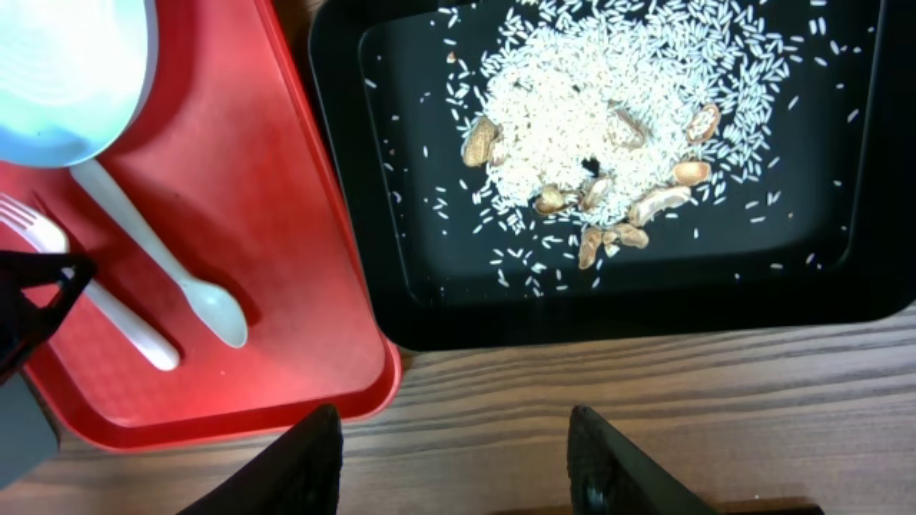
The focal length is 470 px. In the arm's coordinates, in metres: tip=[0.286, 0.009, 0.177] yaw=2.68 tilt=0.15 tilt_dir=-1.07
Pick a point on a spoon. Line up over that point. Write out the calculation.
Spoon: pixel (215, 305)
Where the gripper would land: (494, 210)
Error right in the image ~ -0.184 m
Error up in the image ~ -0.072 m
Image right, in the arm's axes = (cos(yaw), sin(yaw)) = (cos(2.68), sin(2.68)) = (-0.895, 0.445)
Image up, in the arm's axes = (-sin(yaw), cos(yaw)) = (-0.445, -0.895)
Move = error right * image right + error up * image up = -0.184 * (-0.895, 0.445) + (-0.072) * (-0.445, -0.895) = (0.197, -0.017) m
New position = tip + move = (0.286, 0.009) + (0.197, -0.017) = (0.483, -0.008) m
Distance to move = sqrt(0.197**2 + (-0.017)**2) = 0.198 m
Lined up before the move (within 0.02 m)? 0.198 >= 0.02, so no
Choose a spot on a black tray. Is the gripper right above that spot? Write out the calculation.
Black tray: pixel (669, 292)
Where the gripper would land: (494, 210)
Error right in the image ~ 0.101 m
Error up in the image ~ -0.044 m
Image right, in the arm's axes = (cos(yaw), sin(yaw)) = (cos(2.68), sin(2.68)) = (-0.895, 0.445)
Image up, in the arm's axes = (-sin(yaw), cos(yaw)) = (-0.445, -0.895)
Move = error right * image right + error up * image up = 0.101 * (-0.895, 0.445) + (-0.044) * (-0.445, -0.895) = (-0.071, 0.084) m
New position = tip + move = (0.286, 0.009) + (-0.071, 0.084) = (0.215, 0.093) m
Distance to move = sqrt((-0.071)**2 + 0.084**2) = 0.110 m
Lined up (within 0.02 m)? 0.110 >= 0.02, so no
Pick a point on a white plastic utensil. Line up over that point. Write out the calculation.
White plastic utensil: pixel (43, 233)
Where the gripper would land: (494, 210)
Error right in the image ~ -0.305 m
Error up in the image ~ -0.027 m
Image right, in the arm's axes = (cos(yaw), sin(yaw)) = (cos(2.68), sin(2.68)) = (-0.895, 0.445)
Image up, in the arm's axes = (-sin(yaw), cos(yaw)) = (-0.445, -0.895)
Move = error right * image right + error up * image up = -0.305 * (-0.895, 0.445) + (-0.027) * (-0.445, -0.895) = (0.285, -0.112) m
New position = tip + move = (0.286, 0.009) + (0.285, -0.112) = (0.571, -0.103) m
Distance to move = sqrt(0.285**2 + (-0.112)**2) = 0.306 m
Lined up before the move (within 0.02 m)? 0.306 >= 0.02, so no
